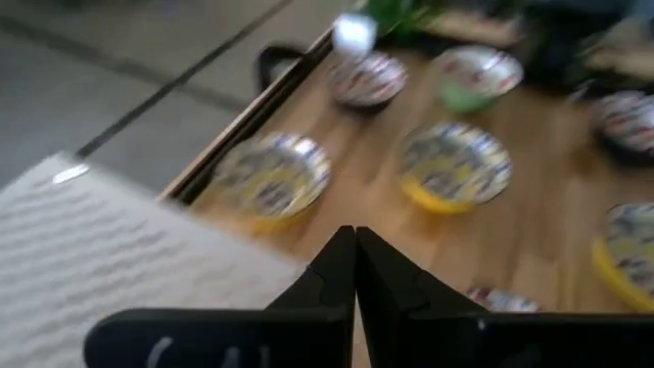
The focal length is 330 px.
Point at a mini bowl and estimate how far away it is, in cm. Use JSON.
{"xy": [366, 82], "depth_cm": 50.2}
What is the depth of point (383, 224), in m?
0.378
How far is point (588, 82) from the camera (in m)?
0.526
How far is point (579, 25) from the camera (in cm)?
47.5
